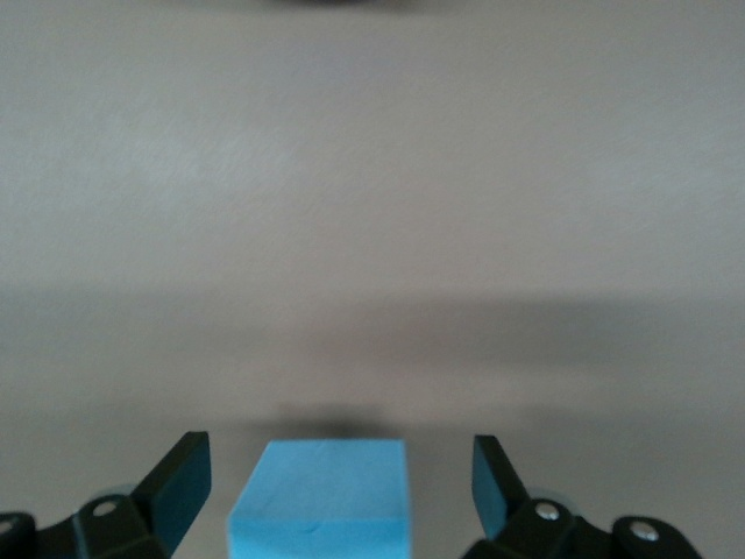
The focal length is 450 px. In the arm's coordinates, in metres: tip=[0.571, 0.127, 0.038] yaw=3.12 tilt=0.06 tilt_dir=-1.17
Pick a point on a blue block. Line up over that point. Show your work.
Blue block: pixel (319, 500)
Where the gripper would land: (352, 407)
Error right in the picture ≈ -0.010 m
Error up in the picture ≈ -0.018 m
Picture right, in the arm's axes = (cos(yaw), sin(yaw)) = (cos(3.12), sin(3.12)) = (-1.000, 0.022)
Picture up, in the arm's axes = (-sin(yaw), cos(yaw)) = (-0.022, -1.000)
Move = error right * picture right + error up * picture up = -0.010 * (-1.000, 0.022) + (-0.018) * (-0.022, -1.000) = (0.010, 0.018) m
Goal = tip + move = (0.571, 0.127) + (0.010, 0.018) = (0.581, 0.145) m
Distance to move = sqrt(0.010^2 + 0.018^2) = 0.021 m
Lined up to begin with (within 0.02 m)? 0.021 >= 0.02, so no
